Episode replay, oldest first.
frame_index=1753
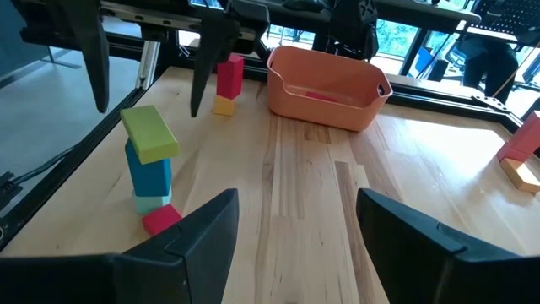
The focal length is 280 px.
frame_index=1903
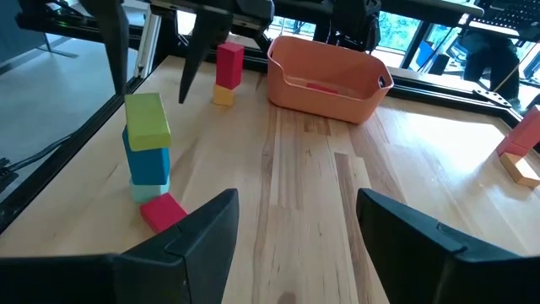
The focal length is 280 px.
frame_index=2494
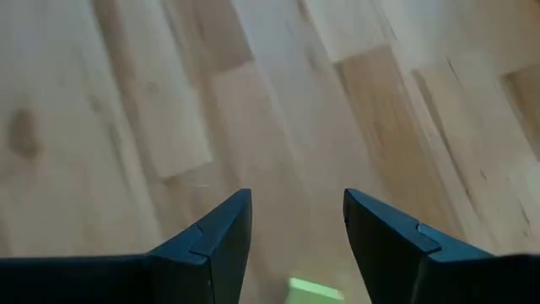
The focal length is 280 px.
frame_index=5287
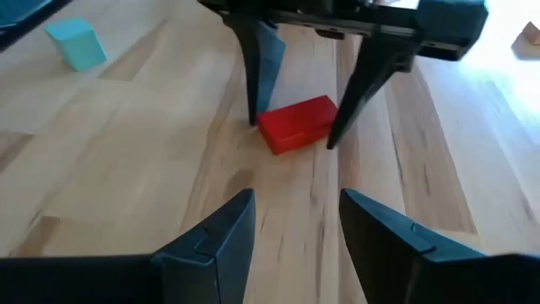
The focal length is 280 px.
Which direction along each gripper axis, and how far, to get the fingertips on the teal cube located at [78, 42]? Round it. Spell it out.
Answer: Left by eighteen centimetres, up by six centimetres, forward by fifteen centimetres.
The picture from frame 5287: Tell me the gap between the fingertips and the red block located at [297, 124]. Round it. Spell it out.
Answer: Ten centimetres.
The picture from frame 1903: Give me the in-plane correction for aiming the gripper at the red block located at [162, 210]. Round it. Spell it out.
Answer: Left by twelve centimetres, down by nine centimetres.
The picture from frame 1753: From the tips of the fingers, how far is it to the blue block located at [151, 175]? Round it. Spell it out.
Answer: Eighteen centimetres.
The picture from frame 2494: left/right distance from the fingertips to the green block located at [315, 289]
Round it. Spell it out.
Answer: Right by one centimetre.
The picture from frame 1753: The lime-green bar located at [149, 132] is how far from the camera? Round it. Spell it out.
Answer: Twenty-two centimetres.
